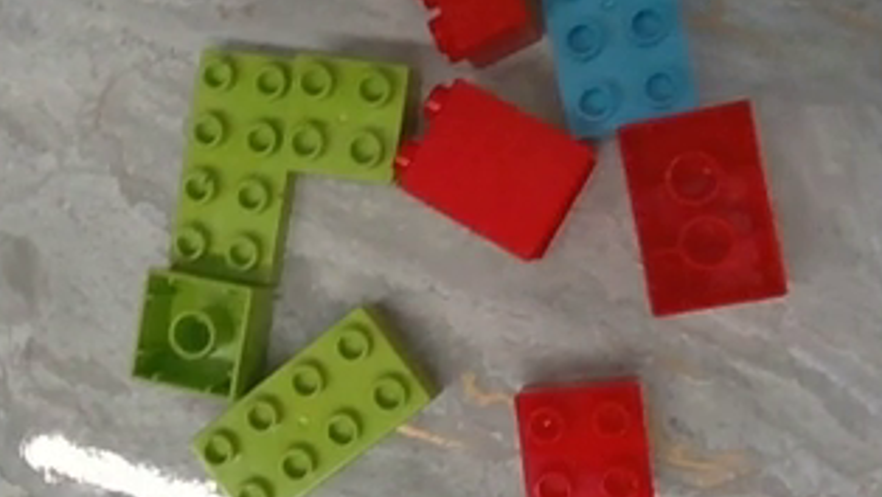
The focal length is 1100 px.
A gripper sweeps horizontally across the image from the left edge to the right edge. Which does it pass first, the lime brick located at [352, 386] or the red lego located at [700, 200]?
the lime brick

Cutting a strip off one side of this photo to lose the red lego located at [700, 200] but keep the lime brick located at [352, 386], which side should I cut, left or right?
right

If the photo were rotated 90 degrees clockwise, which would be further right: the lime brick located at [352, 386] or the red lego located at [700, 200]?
the red lego

